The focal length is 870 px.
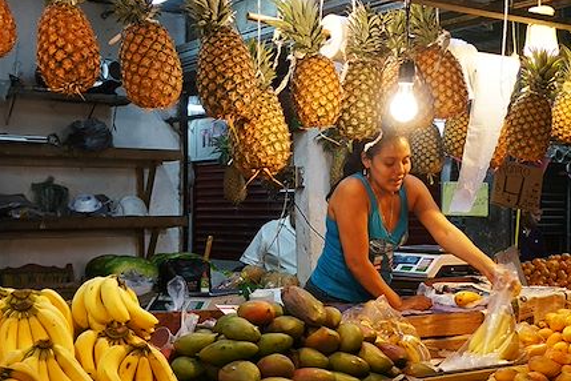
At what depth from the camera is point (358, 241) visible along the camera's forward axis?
5417mm

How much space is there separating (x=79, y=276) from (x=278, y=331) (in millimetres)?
5925

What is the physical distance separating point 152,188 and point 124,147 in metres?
0.54

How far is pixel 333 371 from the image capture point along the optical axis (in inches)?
144

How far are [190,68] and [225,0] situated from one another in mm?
5267

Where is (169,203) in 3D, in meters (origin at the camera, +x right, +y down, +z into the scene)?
(-1.32, 0.15, 10.08)

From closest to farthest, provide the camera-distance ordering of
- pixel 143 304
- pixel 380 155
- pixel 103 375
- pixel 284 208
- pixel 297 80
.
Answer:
pixel 103 375 < pixel 297 80 < pixel 380 155 < pixel 143 304 < pixel 284 208

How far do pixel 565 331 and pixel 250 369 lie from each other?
61.9 inches

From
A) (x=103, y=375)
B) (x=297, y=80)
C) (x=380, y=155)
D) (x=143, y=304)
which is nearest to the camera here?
(x=103, y=375)

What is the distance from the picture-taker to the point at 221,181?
1145cm

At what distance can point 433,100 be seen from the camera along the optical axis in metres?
4.82

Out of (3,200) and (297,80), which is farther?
(3,200)

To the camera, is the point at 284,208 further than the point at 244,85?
Yes

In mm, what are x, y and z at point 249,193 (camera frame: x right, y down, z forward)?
(-446, 43, 11005)

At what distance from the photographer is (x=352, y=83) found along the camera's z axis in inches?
192

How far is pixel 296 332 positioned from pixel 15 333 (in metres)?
1.21

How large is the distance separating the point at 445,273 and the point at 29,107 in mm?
4500

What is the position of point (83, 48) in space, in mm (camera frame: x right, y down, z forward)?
(-922, -647, 4082)

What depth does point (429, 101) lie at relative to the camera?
461 cm

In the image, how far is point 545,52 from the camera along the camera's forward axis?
5.79 m

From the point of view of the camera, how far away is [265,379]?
3428mm

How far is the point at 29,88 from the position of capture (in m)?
8.70

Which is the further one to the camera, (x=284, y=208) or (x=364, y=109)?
(x=284, y=208)
